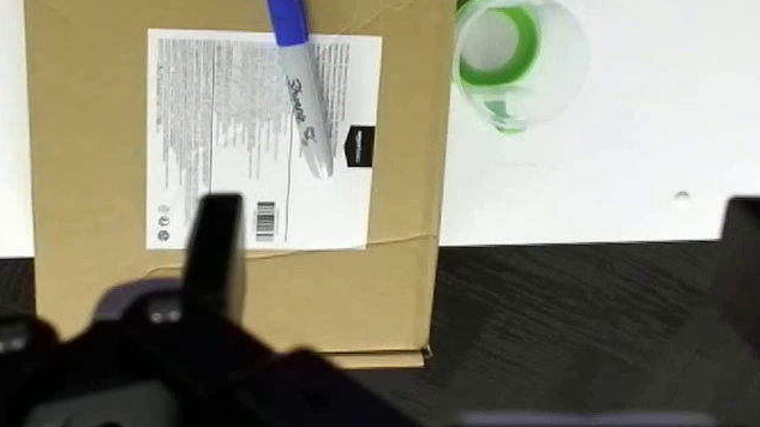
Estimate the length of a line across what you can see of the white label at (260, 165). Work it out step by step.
True size ≈ 13.5 cm
Edge pixels: (259, 248), (264, 34)
Size in pixels = √((264 − 259)² + (248 − 34)²) = 214 px
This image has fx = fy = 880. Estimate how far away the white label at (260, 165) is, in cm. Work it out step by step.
Distance = focal length × true size ÷ size in pixels = 880 × 13.5 ÷ 214 = 55.5 cm
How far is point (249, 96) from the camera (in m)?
0.529
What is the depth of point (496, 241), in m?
0.669
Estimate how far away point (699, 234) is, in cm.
69.2
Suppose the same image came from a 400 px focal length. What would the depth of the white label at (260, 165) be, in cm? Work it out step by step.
Distance = focal length × true size ÷ size in pixels = 400 × 13.5 ÷ 214 = 25.2 cm
